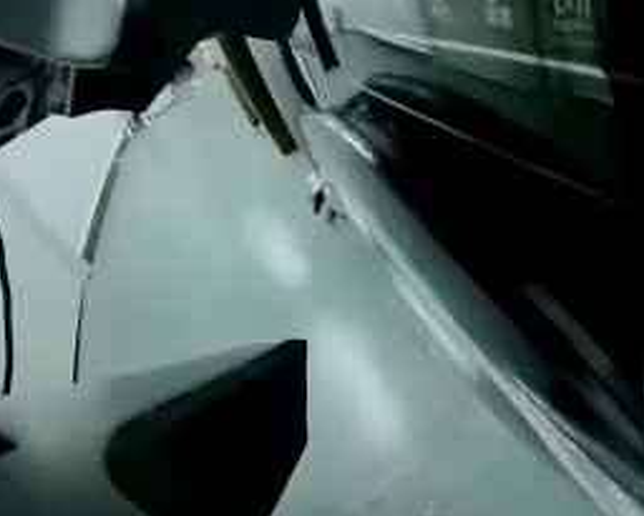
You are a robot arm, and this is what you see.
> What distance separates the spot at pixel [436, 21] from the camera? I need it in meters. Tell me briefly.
The range from the camera to the spot at pixel [436, 21] is 0.113m.
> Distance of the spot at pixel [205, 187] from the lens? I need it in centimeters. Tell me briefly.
The spot at pixel [205, 187] appears at a camera distance of 207.3cm.
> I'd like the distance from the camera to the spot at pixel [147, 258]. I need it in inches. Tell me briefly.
Seen from the camera, the spot at pixel [147, 258] lies at a depth of 72.9in.
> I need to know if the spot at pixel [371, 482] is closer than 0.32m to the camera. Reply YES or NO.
NO
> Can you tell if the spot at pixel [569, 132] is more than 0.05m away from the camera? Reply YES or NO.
YES
